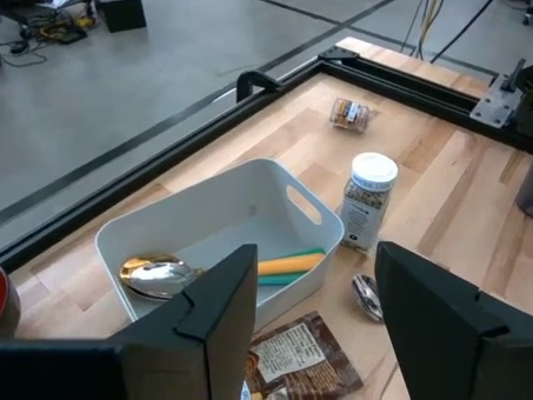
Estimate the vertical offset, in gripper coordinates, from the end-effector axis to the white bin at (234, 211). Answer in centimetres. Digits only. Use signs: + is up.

-11.4

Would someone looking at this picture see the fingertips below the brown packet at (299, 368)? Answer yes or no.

no

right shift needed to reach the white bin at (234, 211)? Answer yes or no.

no

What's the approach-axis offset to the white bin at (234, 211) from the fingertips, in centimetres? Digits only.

30.5

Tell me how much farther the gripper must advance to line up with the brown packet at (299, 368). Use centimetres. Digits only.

16.0

